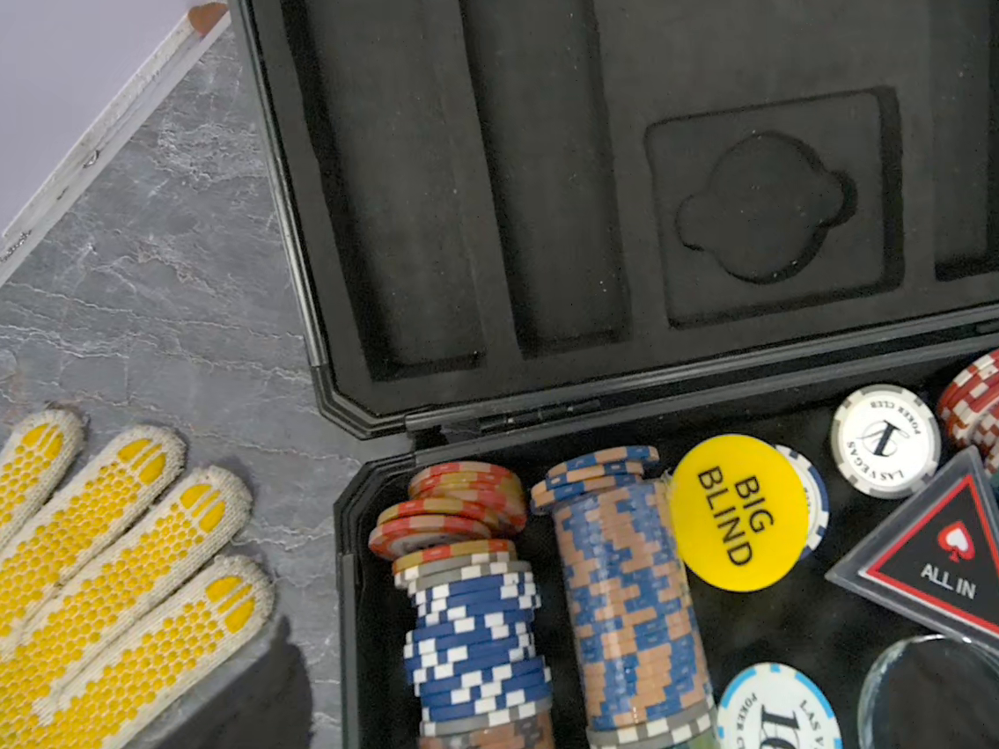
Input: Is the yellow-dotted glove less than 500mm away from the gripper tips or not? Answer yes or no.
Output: yes
